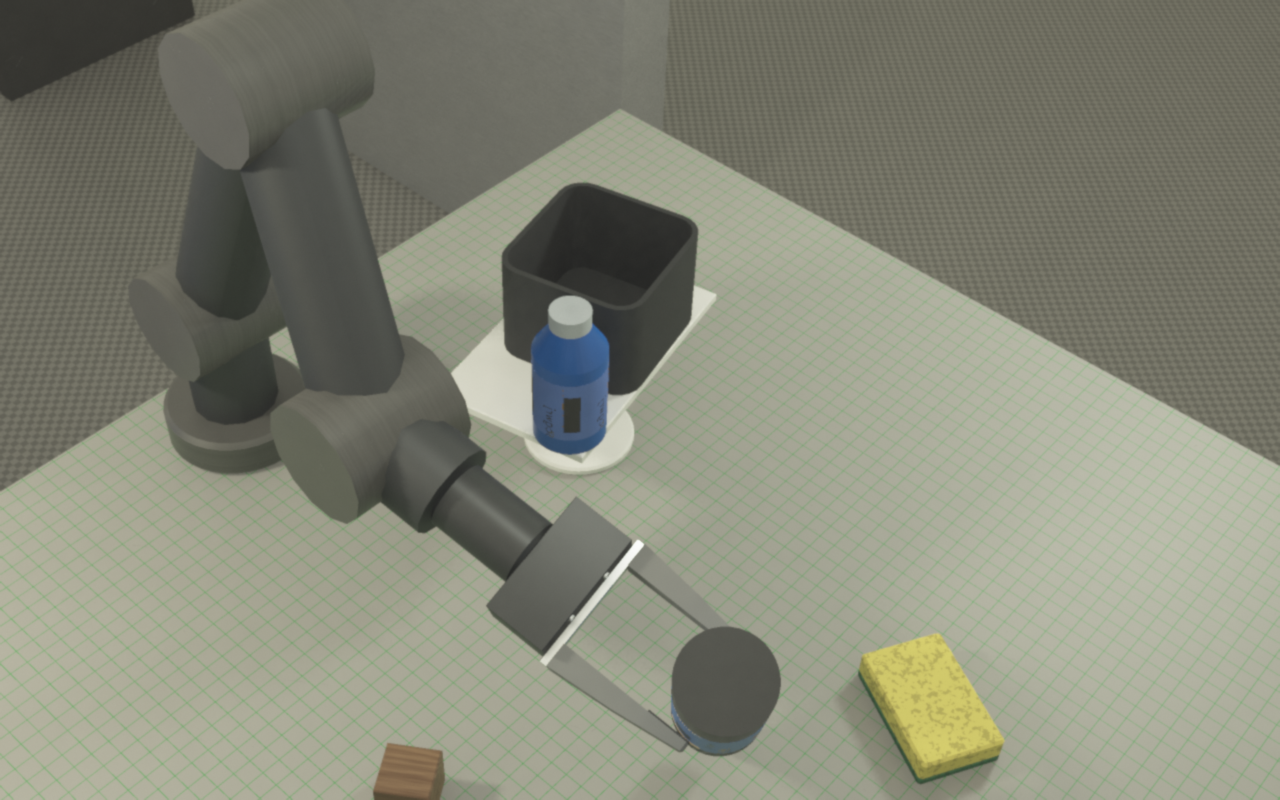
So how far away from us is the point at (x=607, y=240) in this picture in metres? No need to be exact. 1.3 m.
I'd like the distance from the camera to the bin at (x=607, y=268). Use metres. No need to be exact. 1.3 m.
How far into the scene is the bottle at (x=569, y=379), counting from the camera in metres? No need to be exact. 1.1 m.
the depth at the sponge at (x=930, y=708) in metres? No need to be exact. 1.1 m.
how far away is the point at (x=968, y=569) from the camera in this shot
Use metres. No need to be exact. 1.2 m.
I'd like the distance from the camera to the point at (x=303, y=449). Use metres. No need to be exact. 1.0 m.
